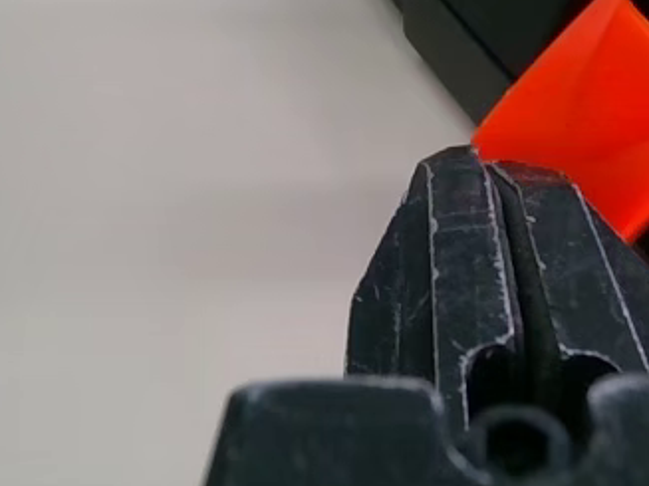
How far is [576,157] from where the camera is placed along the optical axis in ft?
0.350

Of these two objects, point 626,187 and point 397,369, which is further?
point 626,187

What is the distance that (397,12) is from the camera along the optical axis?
172 mm

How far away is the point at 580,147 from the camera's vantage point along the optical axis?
10.6 centimetres

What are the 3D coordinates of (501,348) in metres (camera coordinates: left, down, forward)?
(-0.014, 0.009, 0.064)

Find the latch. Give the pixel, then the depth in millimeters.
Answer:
(618, 108), 103 millimeters

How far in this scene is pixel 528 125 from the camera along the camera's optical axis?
112 mm

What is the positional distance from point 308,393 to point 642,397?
27 millimetres

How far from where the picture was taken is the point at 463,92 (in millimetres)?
153

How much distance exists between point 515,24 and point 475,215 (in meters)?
0.054

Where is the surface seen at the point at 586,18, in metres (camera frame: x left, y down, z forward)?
(-0.037, -0.032, 0.105)

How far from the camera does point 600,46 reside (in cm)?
10.4

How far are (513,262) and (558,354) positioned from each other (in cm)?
1.4

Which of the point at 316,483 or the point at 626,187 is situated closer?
the point at 316,483

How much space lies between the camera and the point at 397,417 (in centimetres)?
6.3

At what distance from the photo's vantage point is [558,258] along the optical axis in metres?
0.074
